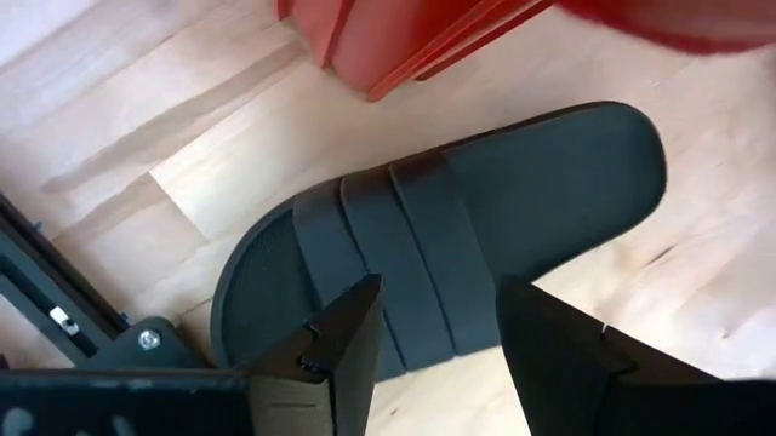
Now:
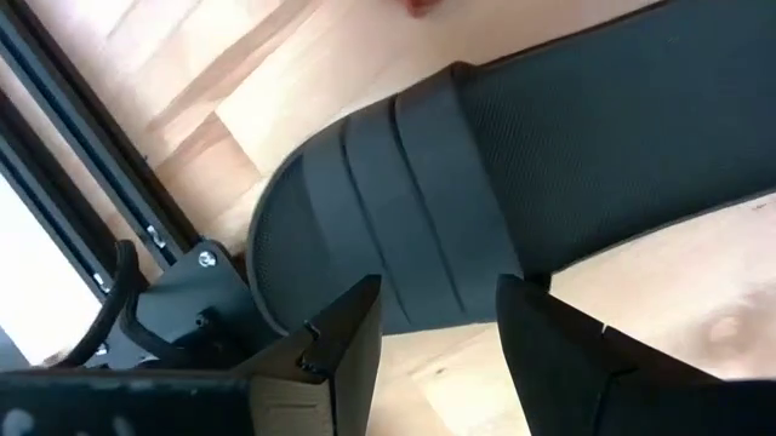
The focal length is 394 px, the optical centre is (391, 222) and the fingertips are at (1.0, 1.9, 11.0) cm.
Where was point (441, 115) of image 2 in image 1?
[433, 182]
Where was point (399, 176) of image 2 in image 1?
[397, 231]
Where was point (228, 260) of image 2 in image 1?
[176, 337]
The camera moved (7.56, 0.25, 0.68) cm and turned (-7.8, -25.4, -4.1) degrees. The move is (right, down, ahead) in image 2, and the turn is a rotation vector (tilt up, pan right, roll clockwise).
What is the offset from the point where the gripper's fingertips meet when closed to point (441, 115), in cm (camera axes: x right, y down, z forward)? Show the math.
Match in image 1: (433, 182)
Lens distortion: small
Corrected for the turn = (433, 182) rotated by (7.8, 25.4, 4.1) degrees = (642, 125)
Shift in x = 642 - 441 = 201 px
Pixels from centre = 642 - 391 = 251 px
Depth = (focal length · move right - pixels from centre · move ahead) / shift = (394 · 7.56 - 251 · 0.68) / 201 = (2978.64 - 170.68) / 201 = 2807.96 / 201 = 14.0 cm
Right of the camera = (x - centre x) · depth / focal length = (441 - 391) · 14.0 / 394 = 1.8 cm
Down from the camera = (y - centre y) · depth / focal length = (115 - 222) · 14.0 / 394 = -3.8 cm
Offset = (right, down, depth) - fingertips = (1.8, -3.8, 14.0) - (1.0, 1.9, 11.0) = (0.8, -5.7, 3.0) cm
Would the fingertips close on that exact spot? no
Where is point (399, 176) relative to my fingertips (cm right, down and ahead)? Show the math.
Match in image 1: (397, 231)
Lens distortion: small
Corrected for the turn = (397, 231) rotated by (7.8, 25.4, 4.1) degrees = (588, 182)
Shift in x = 588 - 399 = 189 px
Pixels from centre = 588 - 391 = 197 px
Depth = (focal length · move right - pixels from centre · move ahead) / shift = (394 · 7.56 - 197 · 0.68) / 189 = (2978.64 - 133.96) / 189 = 2844.68 / 189 = 15.1 cm
Right of the camera = (x - centre x) · depth / focal length = (399 - 391) · 15.1 / 394 = 0.3 cm
Down from the camera = (y - centre y) · depth / focal length = (176 - 222) · 15.1 / 394 = -1.8 cm
Offset = (right, down, depth) - fingertips = (0.3, -1.8, 15.1) - (1.0, 1.9, 11.0) = (-0.7, -3.7, 4.1) cm
Would the fingertips close on that exact spot? no
